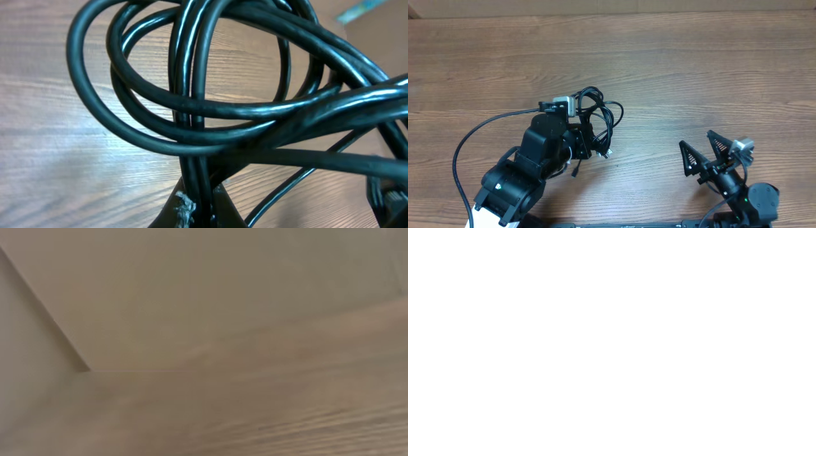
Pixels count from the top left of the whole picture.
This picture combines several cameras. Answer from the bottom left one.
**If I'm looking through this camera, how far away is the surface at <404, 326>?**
52.3 centimetres

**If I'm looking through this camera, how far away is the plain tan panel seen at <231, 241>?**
70.5 centimetres

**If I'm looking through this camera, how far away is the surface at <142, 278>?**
85.5 centimetres

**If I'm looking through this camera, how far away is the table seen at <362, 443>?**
38.7 centimetres

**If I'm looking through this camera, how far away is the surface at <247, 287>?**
73.8 centimetres

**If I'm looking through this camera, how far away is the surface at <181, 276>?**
80.0 centimetres

